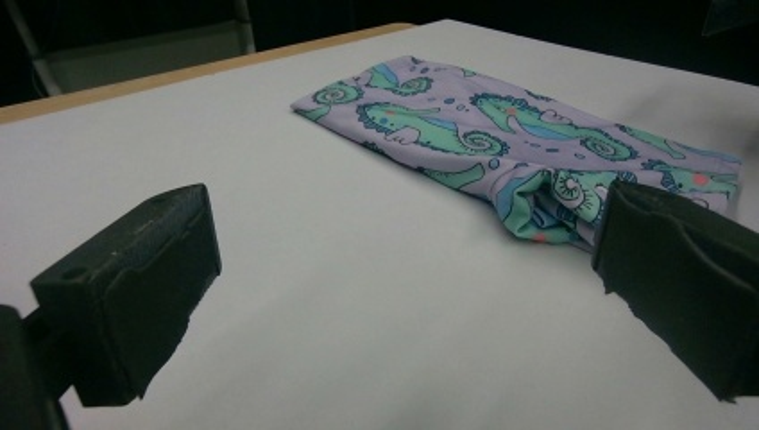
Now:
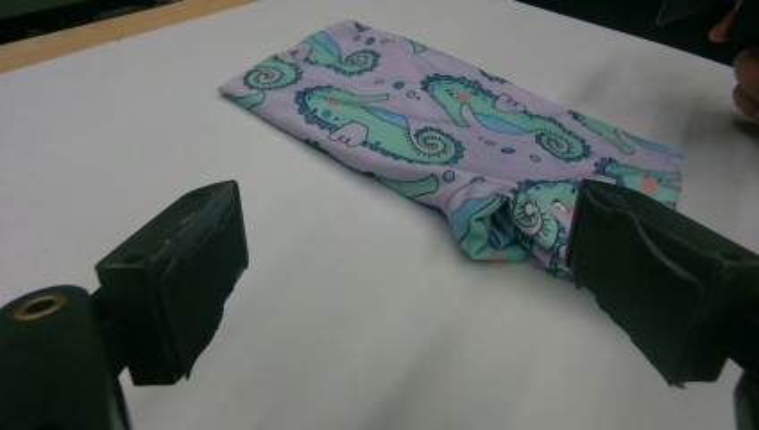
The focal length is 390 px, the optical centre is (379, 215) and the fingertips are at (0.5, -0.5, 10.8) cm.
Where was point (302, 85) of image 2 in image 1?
[362, 101]
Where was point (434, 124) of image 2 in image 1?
[481, 129]
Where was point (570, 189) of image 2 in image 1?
[614, 176]
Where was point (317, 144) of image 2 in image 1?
[374, 145]
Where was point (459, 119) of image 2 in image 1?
[505, 127]
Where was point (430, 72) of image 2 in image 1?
[479, 91]
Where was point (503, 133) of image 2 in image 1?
[548, 139]
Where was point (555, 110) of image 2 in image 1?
[602, 123]
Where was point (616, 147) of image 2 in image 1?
[666, 153]
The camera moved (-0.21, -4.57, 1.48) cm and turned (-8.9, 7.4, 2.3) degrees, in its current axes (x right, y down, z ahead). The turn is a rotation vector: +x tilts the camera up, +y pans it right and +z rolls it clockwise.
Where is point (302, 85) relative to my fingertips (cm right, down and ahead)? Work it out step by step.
In image 1: (362, 101)
Lens distortion: small
Without the rotation = (362, 101) rotated by (8.9, -7.4, -2.3) degrees = (302, 31)
Disparity in y = 31 − 85 = -54 px
Pixels from centre = 31 − 215 = -184 px
Depth = (focal length × move down − pixels from centre × move ahead) ÷ disparity = (390 × (-4.57) − (-184) × 1.48) ÷ (-54) = (-1782.3 − (-272.32)) ÷ (-54) = -1509.98 ÷ (-54) = 28.0 cm
Right of the camera = (x − centre x) × depth ÷ focal length = (302 − 379) × 28.0 ÷ 390 = -5.5 cm
Down from the camera = (y − centre y) × depth ÷ focal length = (85 − 215) × 28.0 ÷ 390 = -9.3 cm
Offset = (right, down, depth) − fingertips = (-5.5, -9.3, 28.0) − (0.5, -0.5, 10.8) = (-6.0, -8.8, 17.2) cm
Between the fingers? no
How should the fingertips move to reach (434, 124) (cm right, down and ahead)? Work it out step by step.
In image 1: (481, 129)
Lens distortion: small
Without the rotation = (481, 129) rotated by (8.9, -7.4, -2.3) degrees = (427, 62)
Disparity in y = 62 − 124 = -62 px
Pixels from centre = 62 − 215 = -153 px
Depth = (focal length × move down − pixels from centre × move ahead) ÷ disparity = (390 × (-4.57) − (-153) × 1.48) ÷ (-62) = (-1782.3 − (-226.44)) ÷ (-62) = -1555.86 ÷ (-62) = 25.1 cm
Right of the camera = (x − centre x) × depth ÷ focal length = (434 − 379) × 25.1 ÷ 390 = 3.5 cm
Down from the camera = (y − centre y) × depth ÷ focal length = (124 − 215) × 25.1 ÷ 390 = -5.9 cm
Offset = (right, down, depth) − fingertips = (3.5, -5.9, 25.1) − (0.5, -0.5, 10.8) = (3.0, -5.4, 14.3) cm
Between the fingers? no
